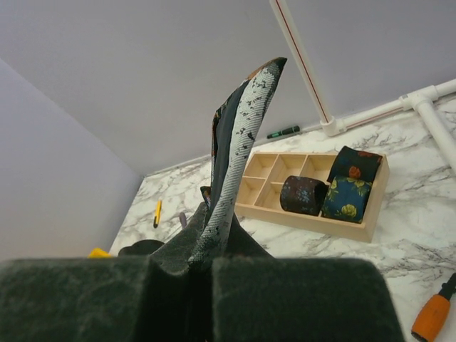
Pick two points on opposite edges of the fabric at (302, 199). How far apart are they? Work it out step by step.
True size ≈ 6.8 cm
Opposite edges: (299, 213), (307, 177)
Size in the image = √((307 − 299)² + (213 − 177)²) = 37 px
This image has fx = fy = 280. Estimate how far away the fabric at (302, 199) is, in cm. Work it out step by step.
Depth = focal length × true size / size in the image = 280 × 6.8 / 37 = 51.5 cm
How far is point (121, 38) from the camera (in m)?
0.671
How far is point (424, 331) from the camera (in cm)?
35.2
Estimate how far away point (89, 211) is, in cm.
89.3
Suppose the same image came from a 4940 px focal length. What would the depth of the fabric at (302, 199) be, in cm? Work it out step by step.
Depth = focal length × true size / size in the image = 4940 × 6.8 / 37 = 907.9 cm
